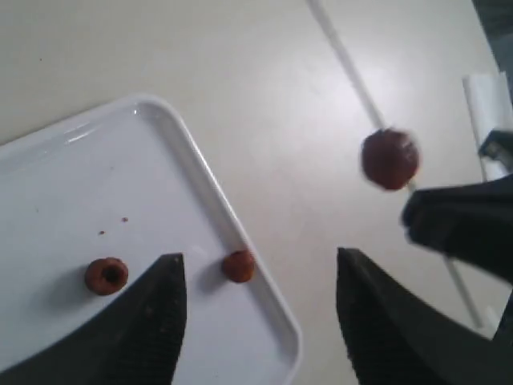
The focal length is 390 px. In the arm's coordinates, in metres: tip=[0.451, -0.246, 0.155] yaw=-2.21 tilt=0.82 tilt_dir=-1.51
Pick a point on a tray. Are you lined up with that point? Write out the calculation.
Tray: pixel (120, 170)
Going straight down, the gripper lands at: (83, 251)
Gap right in the image ≈ 0.022 m
Gap up in the image ≈ 0.055 m
Image right, in the arm's axes = (cos(yaw), sin(yaw)) = (cos(-2.21), sin(-2.21)) = (-0.597, -0.803)
Image up, in the arm's axes = (-sin(yaw), cos(yaw)) = (0.803, -0.597)
Move = gap right × image right + gap up × image up = 0.022 × (-0.597, -0.803) + 0.055 × (0.803, -0.597) = (0.031, -0.051) m
Goal = tip + move = (0.451, -0.246) + (0.031, -0.051) = (0.482, -0.297) m
Distance to move = √(0.031² + (-0.051)²) = 0.060 m
Lined up (within 0.02 m)? 0.060 ≥ 0.02, so no
